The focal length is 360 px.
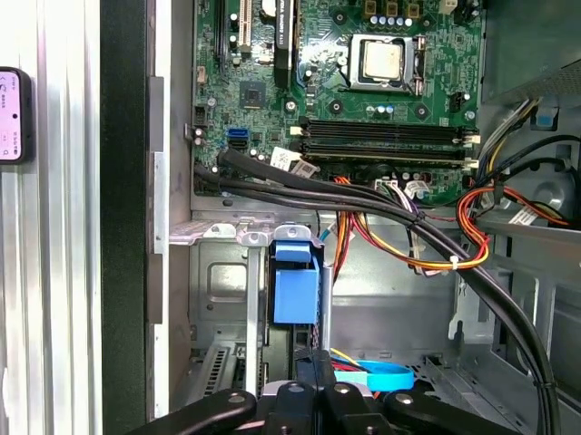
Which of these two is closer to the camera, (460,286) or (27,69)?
(460,286)

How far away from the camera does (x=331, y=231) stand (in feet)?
0.872

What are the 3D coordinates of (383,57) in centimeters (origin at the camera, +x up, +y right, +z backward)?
(13.8, 7.7, -29.9)

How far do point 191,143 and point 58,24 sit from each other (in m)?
0.154

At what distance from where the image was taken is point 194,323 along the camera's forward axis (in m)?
0.323

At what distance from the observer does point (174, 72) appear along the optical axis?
253 mm

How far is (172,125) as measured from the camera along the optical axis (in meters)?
0.256

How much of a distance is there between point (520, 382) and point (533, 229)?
0.109 m

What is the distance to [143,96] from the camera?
0.146m

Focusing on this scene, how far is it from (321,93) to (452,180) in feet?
0.453

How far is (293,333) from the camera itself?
178 millimetres

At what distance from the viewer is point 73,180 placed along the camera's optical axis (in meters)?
0.314

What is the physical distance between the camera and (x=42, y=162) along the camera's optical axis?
1.021 ft

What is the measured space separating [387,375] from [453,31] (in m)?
0.286

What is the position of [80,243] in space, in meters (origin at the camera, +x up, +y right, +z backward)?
(-0.019, -0.188, -0.318)

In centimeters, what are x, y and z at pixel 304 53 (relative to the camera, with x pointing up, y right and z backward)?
(14.2, 1.1, -30.0)

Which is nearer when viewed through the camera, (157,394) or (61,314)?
(157,394)

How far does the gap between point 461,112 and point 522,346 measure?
7.77 inches

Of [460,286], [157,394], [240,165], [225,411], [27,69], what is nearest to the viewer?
[225,411]

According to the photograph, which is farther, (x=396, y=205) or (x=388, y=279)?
(x=388, y=279)

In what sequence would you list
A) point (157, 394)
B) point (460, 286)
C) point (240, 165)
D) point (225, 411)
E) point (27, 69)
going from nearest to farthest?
point (225, 411) < point (157, 394) < point (240, 165) < point (460, 286) < point (27, 69)

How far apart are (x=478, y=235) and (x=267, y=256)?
0.586 feet

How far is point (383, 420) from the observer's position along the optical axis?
0.088 m
